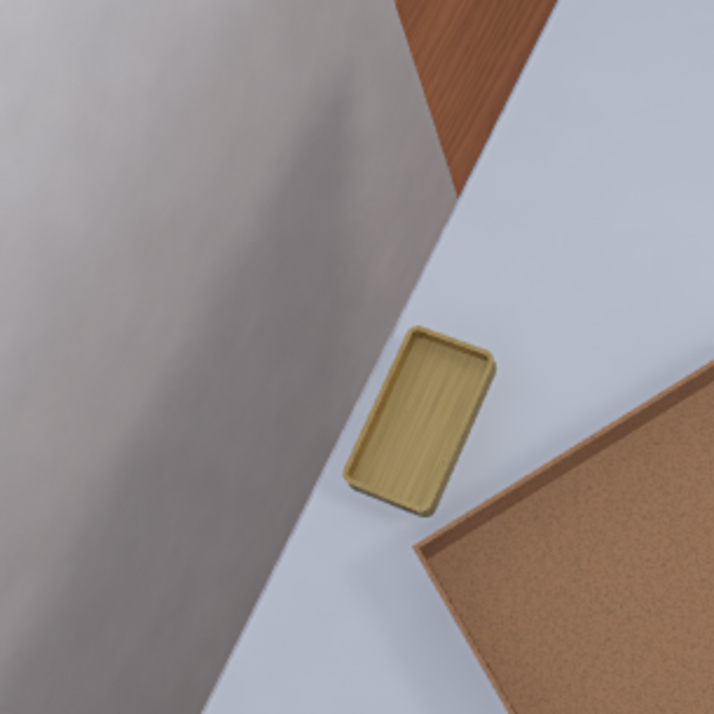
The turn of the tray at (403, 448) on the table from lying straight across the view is 65 degrees.
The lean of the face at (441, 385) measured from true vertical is 90 degrees.
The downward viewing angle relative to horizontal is 67 degrees.
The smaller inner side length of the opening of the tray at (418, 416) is 3.6 cm.
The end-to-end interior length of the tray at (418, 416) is 7.0 cm.
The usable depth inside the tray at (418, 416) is 0.9 cm.
